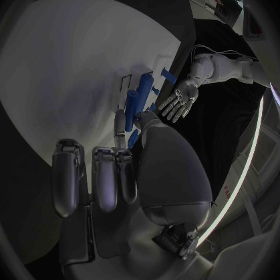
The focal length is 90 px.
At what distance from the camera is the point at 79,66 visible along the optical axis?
2.28 inches

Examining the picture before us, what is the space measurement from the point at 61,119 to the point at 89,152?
0.292 ft

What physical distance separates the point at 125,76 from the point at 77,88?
6.9 cm

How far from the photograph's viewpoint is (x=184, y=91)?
35.6 cm

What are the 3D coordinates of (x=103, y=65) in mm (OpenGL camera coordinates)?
(-38, 63, -77)

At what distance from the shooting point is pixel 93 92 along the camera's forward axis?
0.090 m

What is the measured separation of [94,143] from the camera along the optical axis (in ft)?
0.490

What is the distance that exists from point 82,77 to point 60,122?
1.68 inches

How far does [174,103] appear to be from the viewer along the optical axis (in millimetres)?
368

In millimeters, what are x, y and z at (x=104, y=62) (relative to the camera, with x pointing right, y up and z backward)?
(-37, 65, -76)

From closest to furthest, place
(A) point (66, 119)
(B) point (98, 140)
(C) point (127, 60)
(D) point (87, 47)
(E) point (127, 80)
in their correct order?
(D) point (87, 47) < (A) point (66, 119) < (C) point (127, 60) < (E) point (127, 80) < (B) point (98, 140)

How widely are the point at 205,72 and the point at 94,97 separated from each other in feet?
1.488

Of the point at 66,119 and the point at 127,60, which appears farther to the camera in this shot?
the point at 127,60

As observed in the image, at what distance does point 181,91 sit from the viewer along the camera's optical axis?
1.180 feet

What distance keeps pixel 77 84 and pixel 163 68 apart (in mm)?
225

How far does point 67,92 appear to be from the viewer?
0.202 feet

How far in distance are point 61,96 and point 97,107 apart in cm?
5.4

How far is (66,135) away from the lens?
8.5cm

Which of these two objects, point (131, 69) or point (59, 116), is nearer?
point (59, 116)

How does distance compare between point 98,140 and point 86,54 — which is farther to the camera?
point 98,140

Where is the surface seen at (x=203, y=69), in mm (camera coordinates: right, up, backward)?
(288, 251, -298)

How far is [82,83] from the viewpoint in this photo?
0.071 metres

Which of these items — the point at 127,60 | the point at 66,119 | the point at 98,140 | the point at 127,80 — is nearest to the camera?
the point at 66,119
